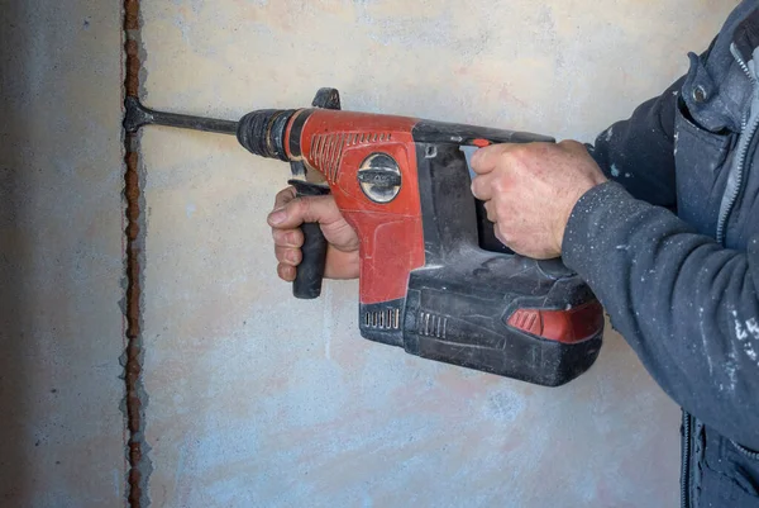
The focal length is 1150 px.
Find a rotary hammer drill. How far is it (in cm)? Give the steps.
Location: (420, 237)
Endpoints: (128, 100), (587, 366)
Span in pixels = √((587 - 128)² + (366 - 100)²) = 531 px
Real span ≈ 51.0 cm
Depth = focal length · real span / span in pixels = 1150 · 51.0 / 531 = 110.5 cm
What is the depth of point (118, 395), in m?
1.365
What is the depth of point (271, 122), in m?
1.193
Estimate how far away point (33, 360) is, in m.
1.299
